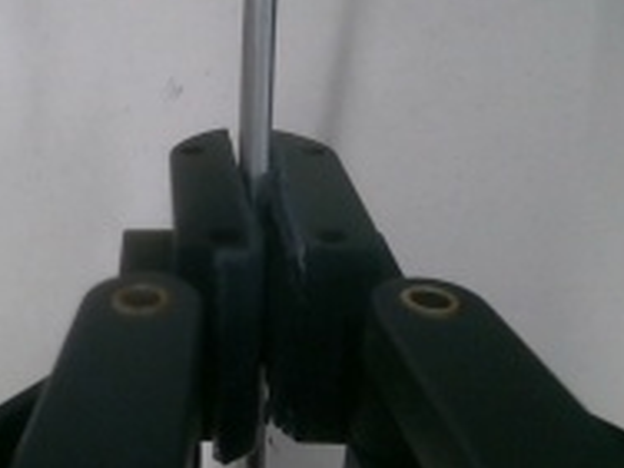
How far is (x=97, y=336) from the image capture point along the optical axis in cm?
7.1

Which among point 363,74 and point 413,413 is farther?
point 363,74

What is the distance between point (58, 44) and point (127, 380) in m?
0.11

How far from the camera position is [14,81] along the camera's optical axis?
15.3 cm

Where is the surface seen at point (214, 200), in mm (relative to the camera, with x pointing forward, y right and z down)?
(96, -13, -4)

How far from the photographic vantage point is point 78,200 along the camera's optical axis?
0.496 ft

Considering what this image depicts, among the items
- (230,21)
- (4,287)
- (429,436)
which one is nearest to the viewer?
(429,436)

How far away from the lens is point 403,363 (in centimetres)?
7.4

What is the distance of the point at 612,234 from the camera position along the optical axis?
17.4 cm

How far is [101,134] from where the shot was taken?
0.508 feet

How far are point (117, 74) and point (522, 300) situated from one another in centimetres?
10.3

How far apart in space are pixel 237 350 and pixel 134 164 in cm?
7.9

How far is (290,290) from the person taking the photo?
3.43 inches

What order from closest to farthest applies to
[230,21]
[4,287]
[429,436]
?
[429,436] < [4,287] < [230,21]

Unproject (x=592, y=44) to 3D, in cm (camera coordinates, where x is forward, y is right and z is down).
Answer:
(18.2, 6.4, -4.4)

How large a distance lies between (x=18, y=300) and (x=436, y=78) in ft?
0.35

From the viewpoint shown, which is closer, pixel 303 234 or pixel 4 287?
pixel 303 234

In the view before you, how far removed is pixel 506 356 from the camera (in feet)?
0.24

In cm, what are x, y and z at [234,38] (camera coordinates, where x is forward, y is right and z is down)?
(16.5, -1.8, -4.5)

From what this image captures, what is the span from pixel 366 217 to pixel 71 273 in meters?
0.08

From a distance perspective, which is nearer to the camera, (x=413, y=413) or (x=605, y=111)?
(x=413, y=413)

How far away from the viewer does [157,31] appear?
0.16m
